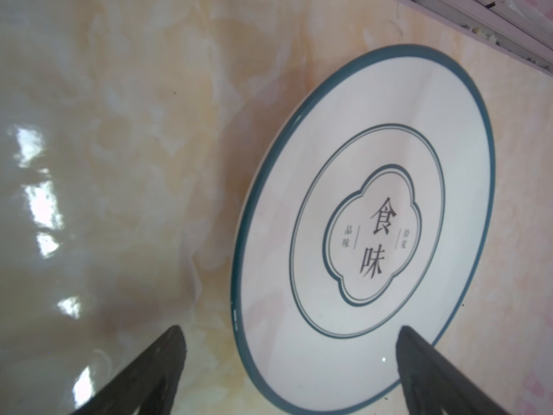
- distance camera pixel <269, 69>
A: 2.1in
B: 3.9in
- B
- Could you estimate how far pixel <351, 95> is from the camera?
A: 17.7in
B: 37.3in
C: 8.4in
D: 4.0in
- D
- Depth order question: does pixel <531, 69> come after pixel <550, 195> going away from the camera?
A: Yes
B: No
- B
